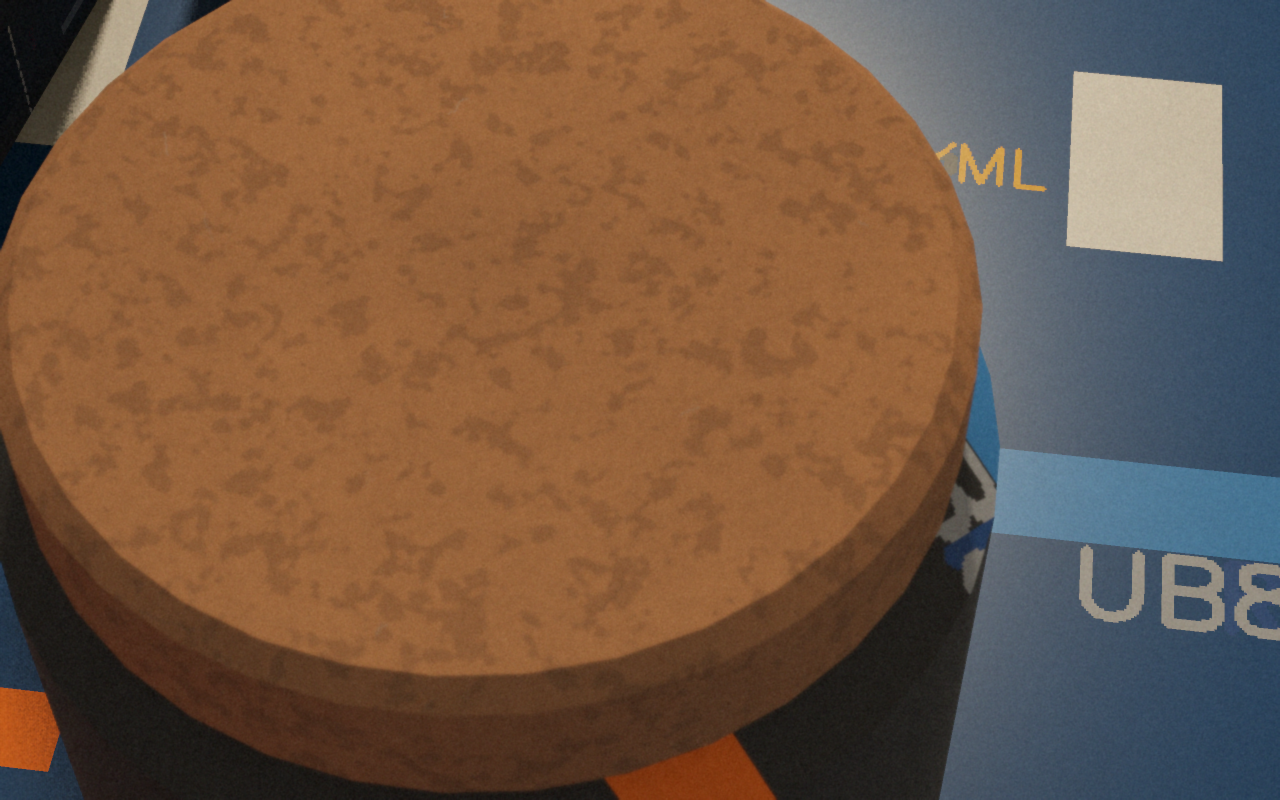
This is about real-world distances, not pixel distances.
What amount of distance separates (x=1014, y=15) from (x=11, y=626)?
0.190m

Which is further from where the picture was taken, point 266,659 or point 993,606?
point 993,606

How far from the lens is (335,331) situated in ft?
0.638

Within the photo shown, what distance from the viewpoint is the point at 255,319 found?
19.5 cm

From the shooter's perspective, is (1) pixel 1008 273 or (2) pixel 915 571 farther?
(1) pixel 1008 273

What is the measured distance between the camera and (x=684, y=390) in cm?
19.1

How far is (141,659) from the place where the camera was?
0.618 feet

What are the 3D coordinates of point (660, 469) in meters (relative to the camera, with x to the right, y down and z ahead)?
(0.001, 0.005, 0.187)

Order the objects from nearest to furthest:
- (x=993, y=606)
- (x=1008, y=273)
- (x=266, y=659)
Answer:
(x=266, y=659) → (x=993, y=606) → (x=1008, y=273)

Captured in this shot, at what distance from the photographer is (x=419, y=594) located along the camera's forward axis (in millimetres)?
181

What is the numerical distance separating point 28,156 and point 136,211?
21.7 centimetres

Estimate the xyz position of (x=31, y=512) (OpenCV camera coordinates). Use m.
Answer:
(-0.045, 0.008, 0.192)

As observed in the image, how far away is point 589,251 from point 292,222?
0.023m

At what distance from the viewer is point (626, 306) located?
196mm

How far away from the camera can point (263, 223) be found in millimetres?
201

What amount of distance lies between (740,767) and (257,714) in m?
0.036

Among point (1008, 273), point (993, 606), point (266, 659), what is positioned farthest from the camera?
point (1008, 273)

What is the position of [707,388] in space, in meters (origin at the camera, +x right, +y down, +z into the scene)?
(0.005, -0.001, 0.191)

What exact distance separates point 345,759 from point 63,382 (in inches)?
1.39

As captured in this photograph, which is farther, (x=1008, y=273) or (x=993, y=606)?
(x=1008, y=273)

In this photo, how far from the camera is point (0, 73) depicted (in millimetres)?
400

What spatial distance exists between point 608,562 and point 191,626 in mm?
29

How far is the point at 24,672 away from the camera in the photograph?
0.353m
